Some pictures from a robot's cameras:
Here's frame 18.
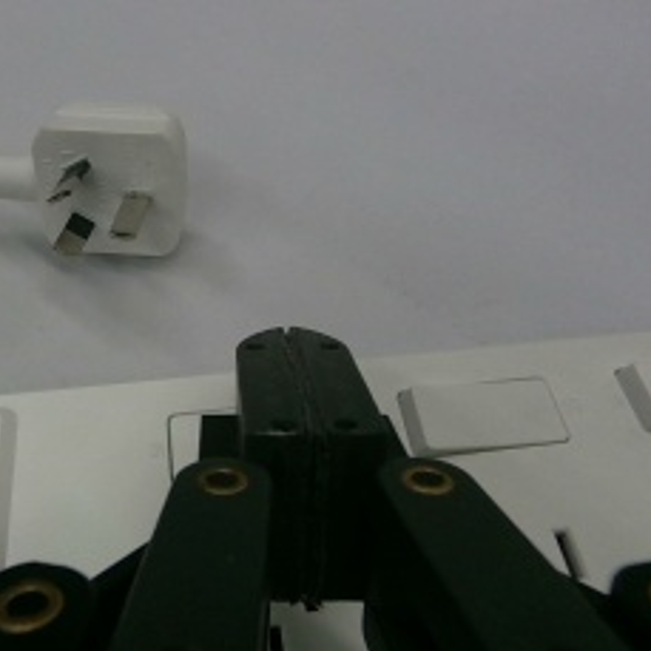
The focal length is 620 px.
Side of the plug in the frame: left.
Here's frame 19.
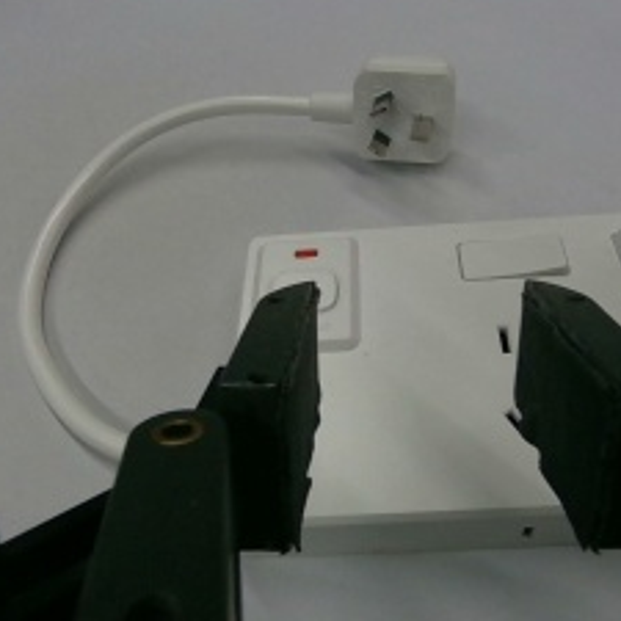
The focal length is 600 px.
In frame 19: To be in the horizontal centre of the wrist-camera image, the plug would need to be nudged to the left.
